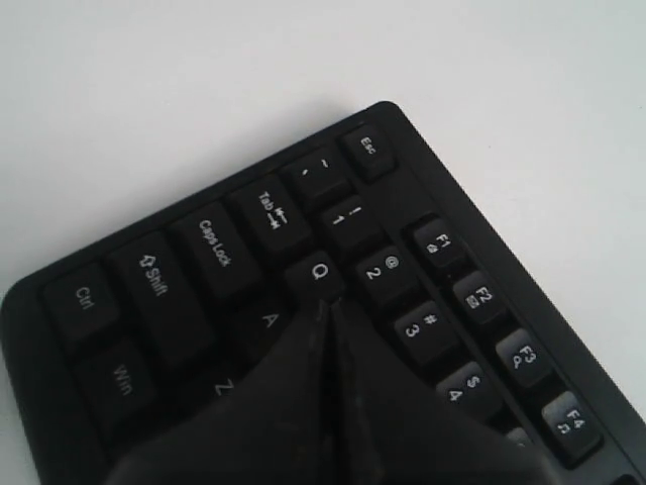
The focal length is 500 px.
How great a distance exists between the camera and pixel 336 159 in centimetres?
15.9

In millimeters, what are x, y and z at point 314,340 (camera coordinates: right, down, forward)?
(-2, 22, 94)

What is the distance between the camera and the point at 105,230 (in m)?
0.17

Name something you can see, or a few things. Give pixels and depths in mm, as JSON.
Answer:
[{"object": "keyboard", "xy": [201, 253], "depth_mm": 143}]

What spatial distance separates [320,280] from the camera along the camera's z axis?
142 mm

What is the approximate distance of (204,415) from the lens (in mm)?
67

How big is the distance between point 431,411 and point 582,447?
3.38 inches

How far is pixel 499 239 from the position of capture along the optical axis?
15.1cm

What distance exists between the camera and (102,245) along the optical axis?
5.75 inches

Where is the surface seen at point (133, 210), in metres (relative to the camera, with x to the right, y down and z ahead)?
(-0.064, -0.004, 0.168)

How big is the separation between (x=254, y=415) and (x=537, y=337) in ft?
0.33

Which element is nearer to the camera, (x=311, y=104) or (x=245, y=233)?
(x=245, y=233)

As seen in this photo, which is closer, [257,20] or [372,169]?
[372,169]

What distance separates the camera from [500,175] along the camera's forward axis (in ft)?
0.61

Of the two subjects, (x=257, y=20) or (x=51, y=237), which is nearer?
(x=51, y=237)

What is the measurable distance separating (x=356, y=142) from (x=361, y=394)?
100mm

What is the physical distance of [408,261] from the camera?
147 millimetres

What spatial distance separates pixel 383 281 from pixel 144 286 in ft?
0.22
